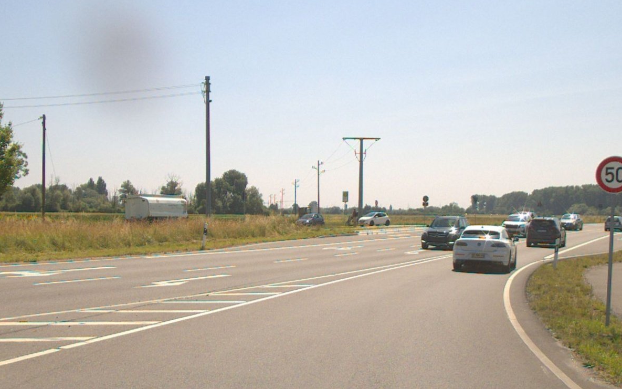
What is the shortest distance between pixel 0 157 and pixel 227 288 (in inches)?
709

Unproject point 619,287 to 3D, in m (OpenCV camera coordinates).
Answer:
(8.88, 2.57, 24.79)

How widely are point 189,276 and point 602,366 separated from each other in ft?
40.6

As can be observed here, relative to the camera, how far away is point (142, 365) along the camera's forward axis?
861 cm

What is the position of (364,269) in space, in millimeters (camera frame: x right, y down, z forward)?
(1625, 2183, 26110)

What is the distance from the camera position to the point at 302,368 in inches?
347

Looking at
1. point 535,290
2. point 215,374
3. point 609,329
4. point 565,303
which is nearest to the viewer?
point 215,374

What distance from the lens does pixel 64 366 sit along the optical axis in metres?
8.31

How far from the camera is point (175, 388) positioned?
755cm

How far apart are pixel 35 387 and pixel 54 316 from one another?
4921 millimetres

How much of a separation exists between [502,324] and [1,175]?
944 inches

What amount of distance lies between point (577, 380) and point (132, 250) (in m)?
23.8

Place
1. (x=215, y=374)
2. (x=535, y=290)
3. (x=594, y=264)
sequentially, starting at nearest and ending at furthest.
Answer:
(x=215, y=374) → (x=535, y=290) → (x=594, y=264)

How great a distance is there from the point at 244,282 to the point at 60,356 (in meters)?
10.9

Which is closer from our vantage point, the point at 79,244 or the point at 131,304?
the point at 131,304

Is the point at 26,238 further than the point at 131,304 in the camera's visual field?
Yes

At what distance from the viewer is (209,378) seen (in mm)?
8179

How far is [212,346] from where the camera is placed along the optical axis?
398 inches

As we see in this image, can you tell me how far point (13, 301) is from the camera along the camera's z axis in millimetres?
13864

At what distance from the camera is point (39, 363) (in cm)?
845

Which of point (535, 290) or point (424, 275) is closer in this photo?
point (535, 290)

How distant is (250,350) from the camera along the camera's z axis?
9.85 metres

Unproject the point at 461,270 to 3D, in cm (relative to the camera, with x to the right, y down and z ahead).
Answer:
(481, 232, 2725)
